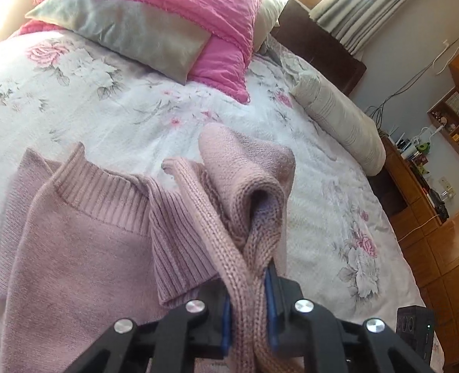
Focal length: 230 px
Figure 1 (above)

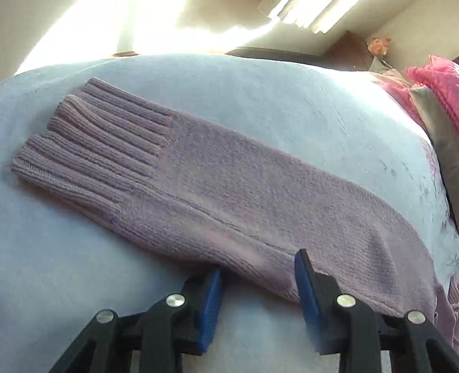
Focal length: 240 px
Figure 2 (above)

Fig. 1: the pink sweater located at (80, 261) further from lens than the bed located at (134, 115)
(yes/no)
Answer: No.
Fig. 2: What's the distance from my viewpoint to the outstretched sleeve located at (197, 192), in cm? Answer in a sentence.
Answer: The distance from the camera to the outstretched sleeve located at (197, 192) is 14.2 cm.
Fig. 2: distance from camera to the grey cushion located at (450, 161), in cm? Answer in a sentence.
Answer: From where the picture was taken, the grey cushion located at (450, 161) is about 44.5 cm away.
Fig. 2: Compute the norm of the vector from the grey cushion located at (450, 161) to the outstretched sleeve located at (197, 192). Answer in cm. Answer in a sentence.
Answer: Measured point to point, the grey cushion located at (450, 161) and the outstretched sleeve located at (197, 192) are 69.6 cm apart.
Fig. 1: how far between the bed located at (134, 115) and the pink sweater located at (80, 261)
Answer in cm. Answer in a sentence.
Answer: The Euclidean distance from the bed located at (134, 115) to the pink sweater located at (80, 261) measures 26.8 cm.
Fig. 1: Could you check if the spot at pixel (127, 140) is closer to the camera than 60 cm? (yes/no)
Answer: Yes.
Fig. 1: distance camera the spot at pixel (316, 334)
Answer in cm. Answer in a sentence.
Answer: The spot at pixel (316, 334) is at a depth of 5.7 cm.
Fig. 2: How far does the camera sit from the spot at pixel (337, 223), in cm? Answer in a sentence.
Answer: From where the picture was taken, the spot at pixel (337, 223) is about 17.6 cm away.
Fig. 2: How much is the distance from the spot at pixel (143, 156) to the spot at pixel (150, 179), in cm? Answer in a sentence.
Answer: The spot at pixel (150, 179) lies at a distance from the spot at pixel (143, 156) of about 1.7 cm.
